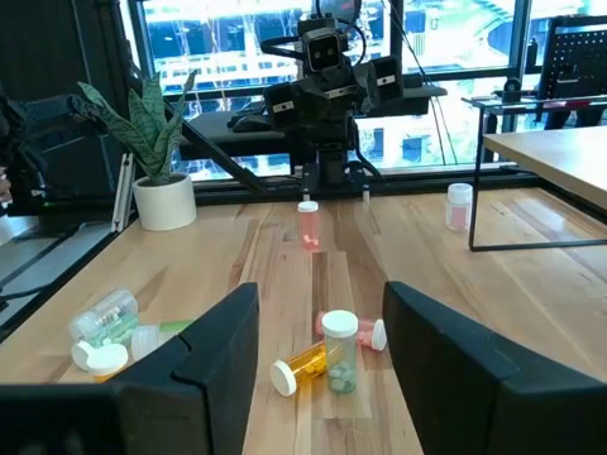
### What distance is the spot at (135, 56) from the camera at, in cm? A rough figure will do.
69 cm

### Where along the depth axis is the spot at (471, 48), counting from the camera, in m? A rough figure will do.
3.28 m

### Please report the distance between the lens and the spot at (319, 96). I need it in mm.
546 mm

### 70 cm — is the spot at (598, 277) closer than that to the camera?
Yes

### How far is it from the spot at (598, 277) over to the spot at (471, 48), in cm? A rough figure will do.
335 cm

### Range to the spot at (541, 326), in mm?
377 mm

